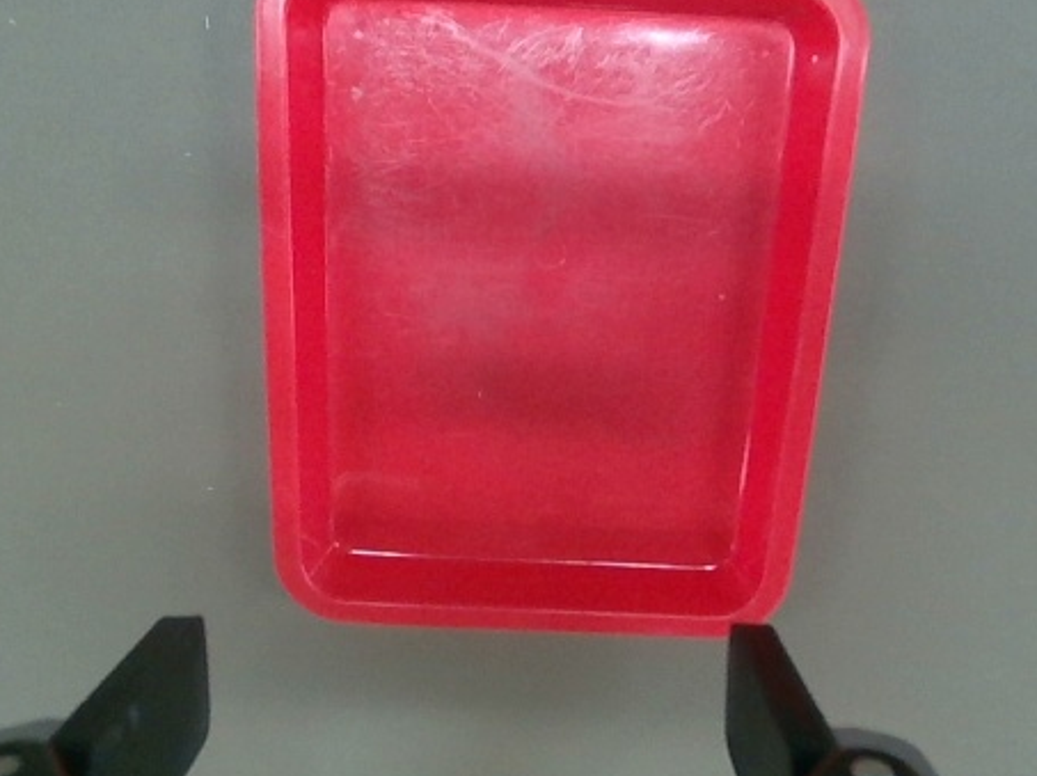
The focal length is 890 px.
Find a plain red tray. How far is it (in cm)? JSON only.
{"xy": [557, 165], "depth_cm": 42.2}
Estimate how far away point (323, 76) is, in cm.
41.0
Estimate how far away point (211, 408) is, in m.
0.459
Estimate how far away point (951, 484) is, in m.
0.471
